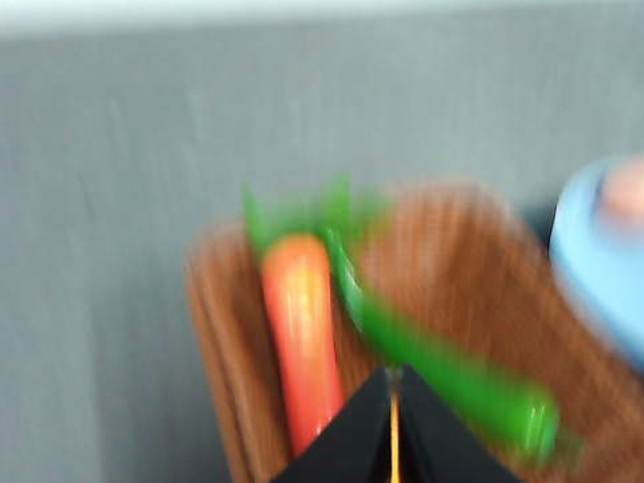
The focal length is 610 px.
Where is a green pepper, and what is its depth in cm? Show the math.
Position in the image: (511, 409)
Edge pixels: (334, 275), (555, 441)
Size in pixels = √((555 − 334)² + (441 − 275)²) = 276 px
Real size ≈ 15.0 cm
Depth = focal length × real size ÷ size in pixels = 610 × 15.0 ÷ 276 = 33.2 cm
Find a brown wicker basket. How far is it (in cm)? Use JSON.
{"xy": [452, 258], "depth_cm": 40.9}
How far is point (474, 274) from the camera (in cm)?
40.2
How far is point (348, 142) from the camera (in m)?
0.56
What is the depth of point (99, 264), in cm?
41.6
